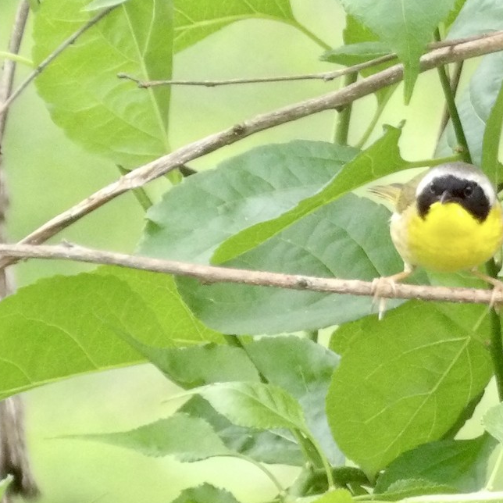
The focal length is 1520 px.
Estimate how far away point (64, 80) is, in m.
0.593
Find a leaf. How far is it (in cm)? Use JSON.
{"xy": [107, 55], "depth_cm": 59.4}
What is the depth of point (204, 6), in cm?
60.7
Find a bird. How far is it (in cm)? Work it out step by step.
Position in the image: (444, 225)
Opposite edges: (369, 189), (501, 245)
Apparent size = sqrt((501 - 369)**2 + (245 - 189)**2) = 143 px
Actual size ~ 6.4 cm
Distance from the camera = focal length * actual size / apparent size = 1520 * 6.4 / 143 = 68.0 cm
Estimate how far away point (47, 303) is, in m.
0.533
